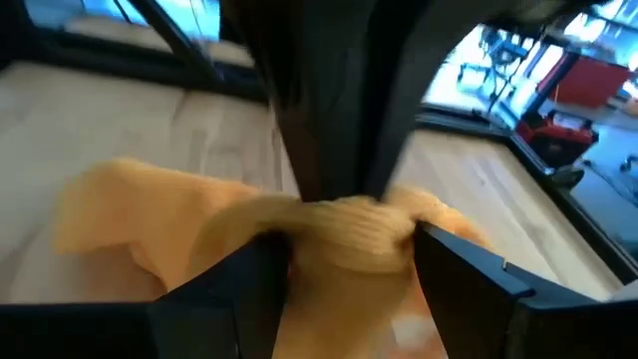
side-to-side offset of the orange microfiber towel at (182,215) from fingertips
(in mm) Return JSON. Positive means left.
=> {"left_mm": 98}
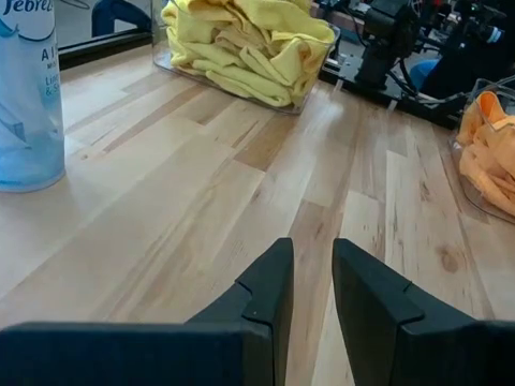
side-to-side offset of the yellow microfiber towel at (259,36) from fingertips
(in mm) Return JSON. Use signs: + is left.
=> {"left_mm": 45}
